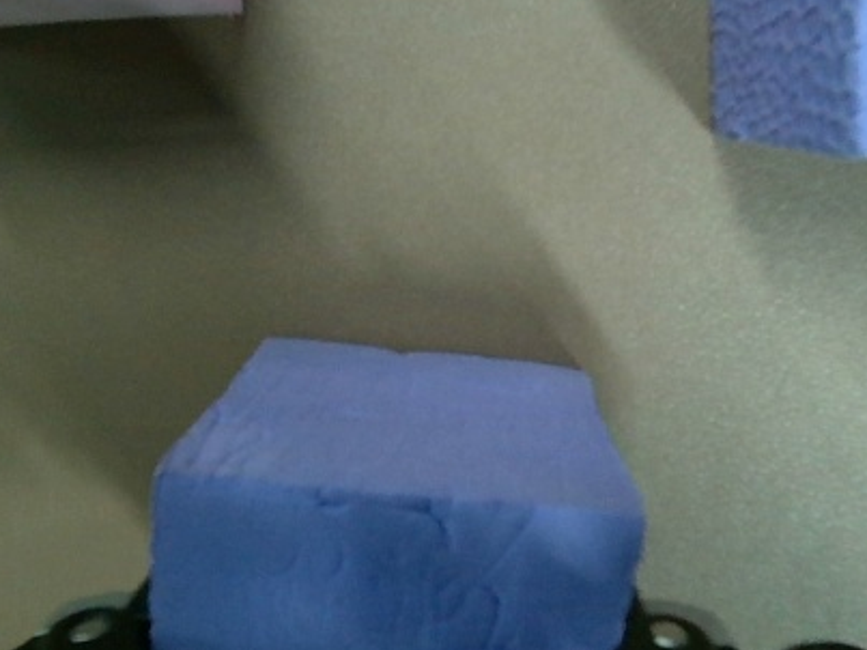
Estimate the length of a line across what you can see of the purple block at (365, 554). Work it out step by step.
Physical size ≈ 6.0 cm
Endpoints: (153, 554), (640, 554)
Size in the image = 640 − 153 = 487 px
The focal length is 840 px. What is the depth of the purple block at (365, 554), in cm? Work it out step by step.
Depth = focal length × physical size / size in the image = 840 × 6.0 / 487 = 10.3 cm
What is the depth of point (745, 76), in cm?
13.1
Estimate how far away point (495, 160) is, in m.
0.15
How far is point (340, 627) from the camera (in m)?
0.10
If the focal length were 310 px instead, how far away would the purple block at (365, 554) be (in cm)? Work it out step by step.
Depth = focal length × physical size / size in the image = 310 × 6.0 / 487 = 3.8 cm
